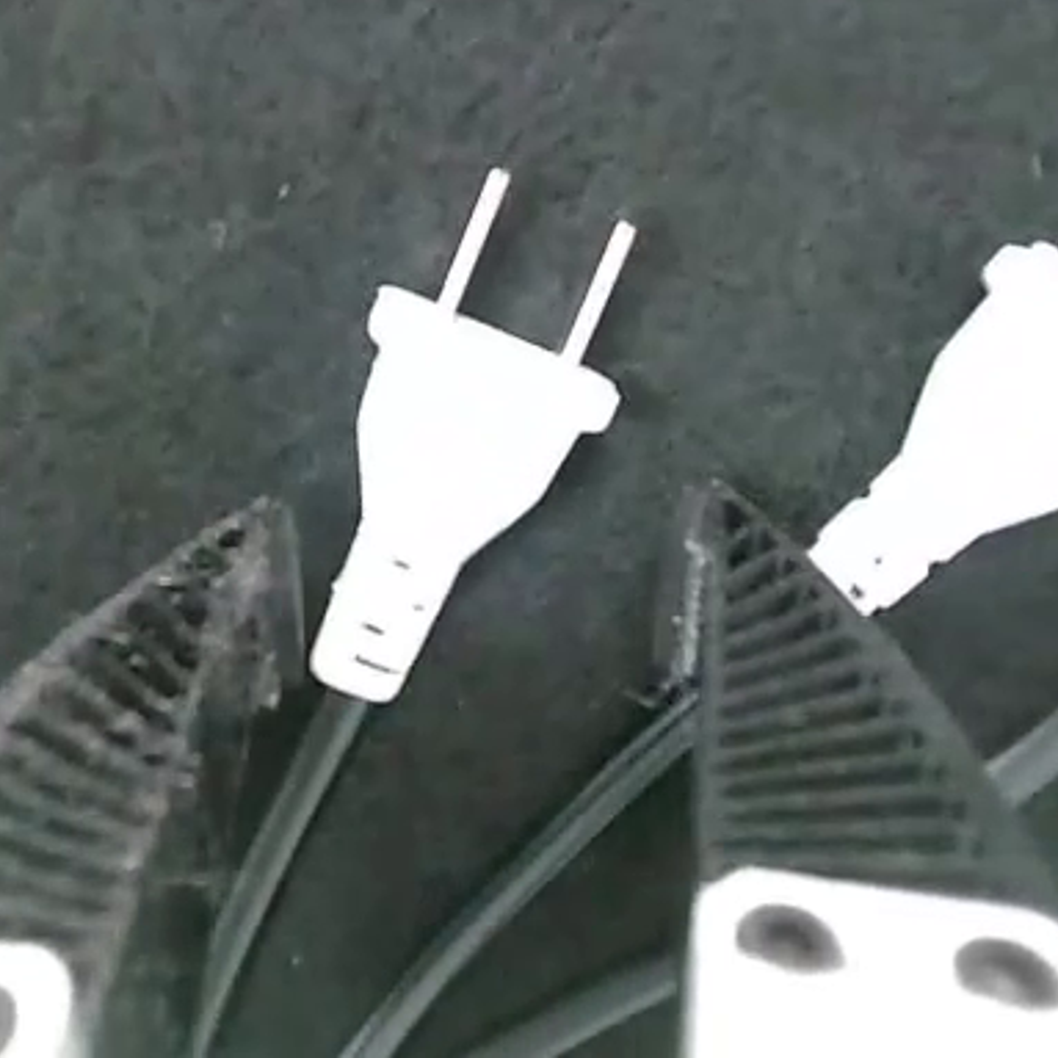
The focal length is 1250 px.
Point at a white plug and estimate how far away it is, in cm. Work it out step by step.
Pixel: (473, 415)
Edge pixels: (357, 422), (564, 457)
Size in the image = sqrt((564 - 357)^2 + (457 - 422)^2) = 210 px
Actual size: about 2.0 cm
Distance from the camera = focal length * actual size / size in the image = 1250 * 2.0 / 210 = 11.9 cm
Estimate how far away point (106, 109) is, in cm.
12.0
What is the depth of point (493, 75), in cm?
12.1
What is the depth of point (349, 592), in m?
0.12
